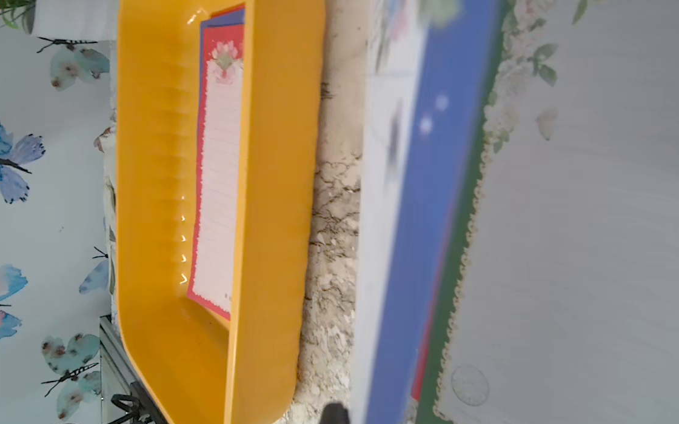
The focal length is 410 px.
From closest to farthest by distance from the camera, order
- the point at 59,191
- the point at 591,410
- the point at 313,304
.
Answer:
the point at 591,410 → the point at 313,304 → the point at 59,191

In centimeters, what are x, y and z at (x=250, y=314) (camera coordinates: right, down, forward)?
(-5.5, 5.9, 25.6)

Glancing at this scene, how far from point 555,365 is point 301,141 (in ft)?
0.60

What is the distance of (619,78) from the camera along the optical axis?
0.16 metres

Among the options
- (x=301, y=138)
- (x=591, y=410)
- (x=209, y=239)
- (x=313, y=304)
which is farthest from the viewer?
(x=209, y=239)

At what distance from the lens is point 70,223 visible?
719mm

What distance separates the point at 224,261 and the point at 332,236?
0.14 m

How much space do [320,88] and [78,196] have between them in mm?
625

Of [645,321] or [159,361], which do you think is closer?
[645,321]

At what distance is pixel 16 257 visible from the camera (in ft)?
2.22

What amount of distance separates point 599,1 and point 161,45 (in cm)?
37.6

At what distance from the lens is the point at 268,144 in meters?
0.24

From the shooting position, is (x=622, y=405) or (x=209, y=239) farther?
(x=209, y=239)

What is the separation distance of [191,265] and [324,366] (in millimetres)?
190

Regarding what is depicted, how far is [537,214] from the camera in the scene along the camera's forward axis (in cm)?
18.2

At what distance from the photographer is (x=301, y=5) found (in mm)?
246

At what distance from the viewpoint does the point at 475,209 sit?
0.20m

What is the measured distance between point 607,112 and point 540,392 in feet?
0.38

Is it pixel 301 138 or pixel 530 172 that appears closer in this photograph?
pixel 530 172

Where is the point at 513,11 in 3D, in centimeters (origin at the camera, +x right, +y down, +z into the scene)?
(8.0, -8.6, 18.4)

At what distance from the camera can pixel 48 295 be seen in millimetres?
715

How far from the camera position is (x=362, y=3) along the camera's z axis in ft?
0.84

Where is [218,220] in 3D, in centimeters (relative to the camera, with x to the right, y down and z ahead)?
(-11.5, 0.7, 38.9)
